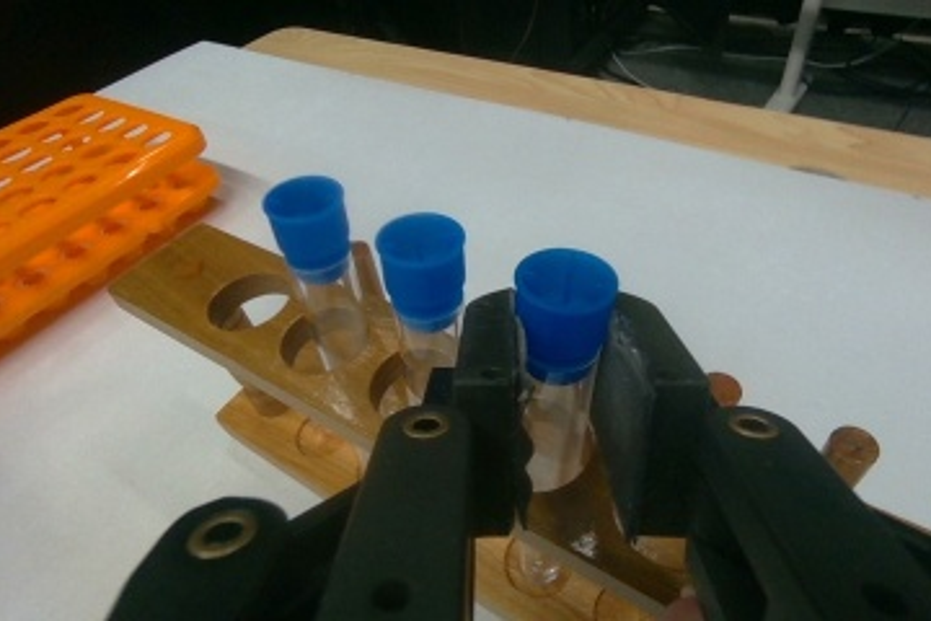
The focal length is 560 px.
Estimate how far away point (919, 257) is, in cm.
25.5
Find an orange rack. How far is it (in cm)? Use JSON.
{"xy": [84, 182], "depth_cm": 28.9}
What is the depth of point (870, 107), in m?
1.49
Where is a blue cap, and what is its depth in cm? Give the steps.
Pixel: (567, 283)
Endpoints: (566, 249), (566, 381)
Apparent span = 381 - 249 = 132 px
True span ≈ 1.9 cm
Distance = focal length × true span / apparent span = 560 × 1.9 / 132 = 8.1 cm
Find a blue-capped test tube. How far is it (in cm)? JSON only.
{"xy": [306, 200], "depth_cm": 11.7}
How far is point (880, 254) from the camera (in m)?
0.26
